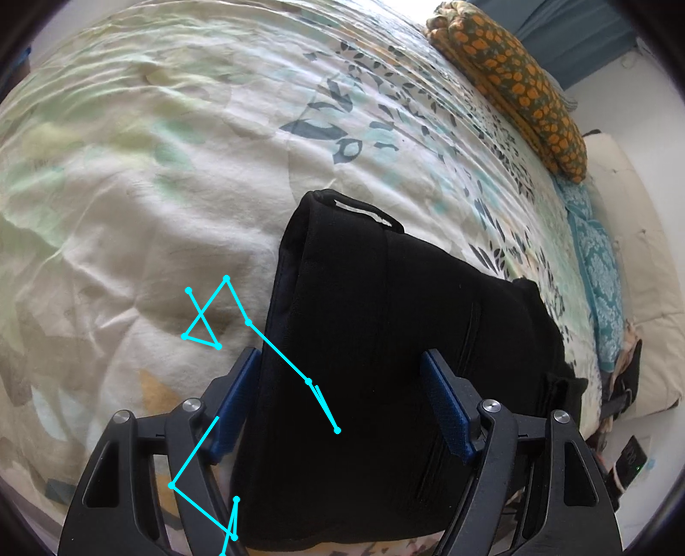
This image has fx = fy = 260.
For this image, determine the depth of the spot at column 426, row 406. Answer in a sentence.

Its depth is about 0.117 meters.

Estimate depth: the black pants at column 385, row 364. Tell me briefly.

Close to 0.108 meters.

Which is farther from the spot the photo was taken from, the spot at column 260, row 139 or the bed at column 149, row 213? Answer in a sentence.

The spot at column 260, row 139 is further away.

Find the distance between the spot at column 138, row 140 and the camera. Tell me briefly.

Roughly 0.115 meters.

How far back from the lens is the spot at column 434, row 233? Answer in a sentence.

That's 0.212 meters.

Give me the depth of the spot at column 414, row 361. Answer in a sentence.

That's 0.115 meters.

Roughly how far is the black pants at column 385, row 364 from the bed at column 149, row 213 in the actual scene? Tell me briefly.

0.139 meters

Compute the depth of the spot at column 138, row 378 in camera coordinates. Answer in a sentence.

The spot at column 138, row 378 sits about 0.086 meters away.

